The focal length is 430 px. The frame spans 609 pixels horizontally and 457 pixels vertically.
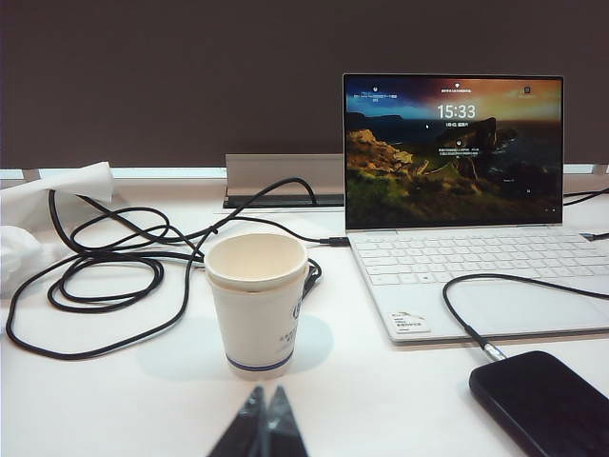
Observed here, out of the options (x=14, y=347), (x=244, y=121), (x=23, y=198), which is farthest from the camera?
(x=244, y=121)

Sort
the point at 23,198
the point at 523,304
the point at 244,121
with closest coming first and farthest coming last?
1. the point at 523,304
2. the point at 23,198
3. the point at 244,121

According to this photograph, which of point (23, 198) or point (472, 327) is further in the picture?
point (23, 198)

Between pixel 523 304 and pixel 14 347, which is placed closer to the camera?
pixel 14 347

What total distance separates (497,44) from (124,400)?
69.6cm

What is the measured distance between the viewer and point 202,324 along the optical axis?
0.386 m

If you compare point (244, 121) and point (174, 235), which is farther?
point (244, 121)

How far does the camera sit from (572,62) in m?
0.700

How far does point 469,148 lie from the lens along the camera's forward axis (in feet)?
1.841

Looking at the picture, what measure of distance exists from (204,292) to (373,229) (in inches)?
9.11

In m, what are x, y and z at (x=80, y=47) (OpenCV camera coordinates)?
(-0.335, -0.263, 0.625)

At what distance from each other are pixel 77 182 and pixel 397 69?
0.485 m

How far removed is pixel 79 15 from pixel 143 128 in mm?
170

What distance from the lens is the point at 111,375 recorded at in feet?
1.074

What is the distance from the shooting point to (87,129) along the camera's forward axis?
67.9 centimetres

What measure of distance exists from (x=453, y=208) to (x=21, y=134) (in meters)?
0.656

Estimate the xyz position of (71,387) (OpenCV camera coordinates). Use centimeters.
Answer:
(-17.5, 11.5, 31.5)

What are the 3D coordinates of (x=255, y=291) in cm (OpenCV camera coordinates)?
(-3.7, 4.1, 28.2)

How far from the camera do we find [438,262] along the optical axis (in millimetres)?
481

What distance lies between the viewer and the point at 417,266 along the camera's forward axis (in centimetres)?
47.3

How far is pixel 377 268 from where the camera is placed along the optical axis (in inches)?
18.32

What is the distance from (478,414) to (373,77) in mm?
400

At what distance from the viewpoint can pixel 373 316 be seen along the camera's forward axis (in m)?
0.401
